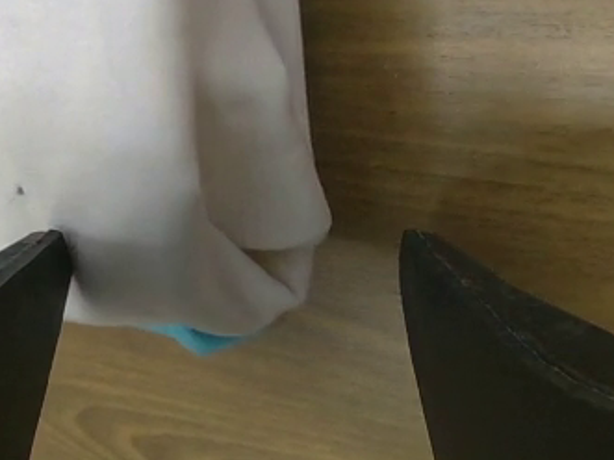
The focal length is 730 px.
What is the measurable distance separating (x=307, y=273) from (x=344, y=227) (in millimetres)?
19

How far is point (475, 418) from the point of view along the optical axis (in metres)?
0.100

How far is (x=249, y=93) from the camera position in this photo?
0.132m

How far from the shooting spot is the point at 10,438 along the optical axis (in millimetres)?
114

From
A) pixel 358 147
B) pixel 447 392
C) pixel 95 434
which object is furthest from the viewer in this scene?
pixel 95 434

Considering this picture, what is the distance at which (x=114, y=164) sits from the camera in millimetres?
133

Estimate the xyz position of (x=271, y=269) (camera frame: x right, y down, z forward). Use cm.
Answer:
(-0.7, 0.8, 15.1)

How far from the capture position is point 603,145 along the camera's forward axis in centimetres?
14.0

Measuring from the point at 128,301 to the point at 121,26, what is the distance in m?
0.054

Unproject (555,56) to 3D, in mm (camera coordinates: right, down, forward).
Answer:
(48, -33, 140)

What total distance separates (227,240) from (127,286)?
0.023m

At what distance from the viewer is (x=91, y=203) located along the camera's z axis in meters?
0.138

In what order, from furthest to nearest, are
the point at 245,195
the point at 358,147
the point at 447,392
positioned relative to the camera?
the point at 358,147, the point at 245,195, the point at 447,392

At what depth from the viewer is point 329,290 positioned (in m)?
0.177

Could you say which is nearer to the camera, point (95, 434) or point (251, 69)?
point (251, 69)

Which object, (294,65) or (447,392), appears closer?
(447,392)

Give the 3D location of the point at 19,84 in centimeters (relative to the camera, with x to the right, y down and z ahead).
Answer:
(-6.0, -3.0, 14.6)

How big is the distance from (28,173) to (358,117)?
7.2 cm

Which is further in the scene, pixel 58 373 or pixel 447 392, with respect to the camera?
pixel 58 373

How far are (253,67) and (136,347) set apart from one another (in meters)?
0.112

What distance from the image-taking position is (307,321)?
0.182 m

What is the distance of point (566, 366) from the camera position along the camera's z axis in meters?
0.082

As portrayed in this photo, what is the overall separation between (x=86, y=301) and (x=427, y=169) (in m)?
0.078
